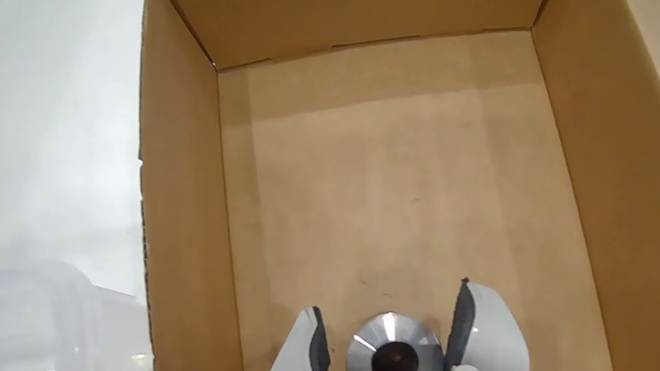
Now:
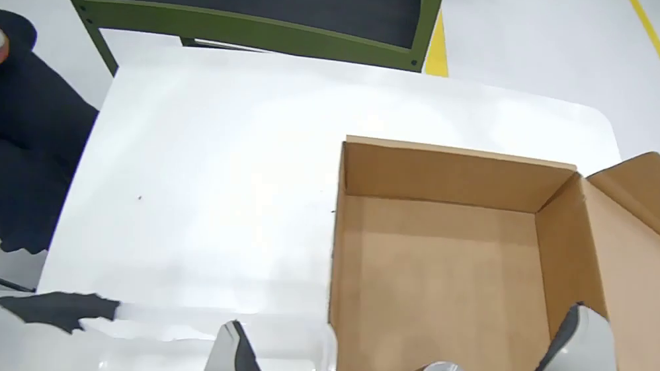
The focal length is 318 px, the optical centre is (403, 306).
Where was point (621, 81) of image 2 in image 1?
out of view
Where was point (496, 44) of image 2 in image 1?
out of view
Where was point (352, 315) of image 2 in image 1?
[254, 253]
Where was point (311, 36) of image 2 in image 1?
out of view
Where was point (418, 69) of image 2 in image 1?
out of view
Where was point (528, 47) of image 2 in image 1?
out of view
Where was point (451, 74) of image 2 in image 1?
out of view
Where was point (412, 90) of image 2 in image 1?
out of view
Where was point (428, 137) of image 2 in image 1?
out of view
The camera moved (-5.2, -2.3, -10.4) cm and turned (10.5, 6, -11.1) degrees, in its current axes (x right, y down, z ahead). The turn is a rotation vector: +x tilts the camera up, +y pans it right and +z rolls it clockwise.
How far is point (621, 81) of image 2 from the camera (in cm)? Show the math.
In image 1: out of view, so can't triangulate
Depth by eye ≈ 137.1 cm
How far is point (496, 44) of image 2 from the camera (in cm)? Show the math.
In image 1: out of view, so can't triangulate
Depth by eye ≈ 128.1 cm
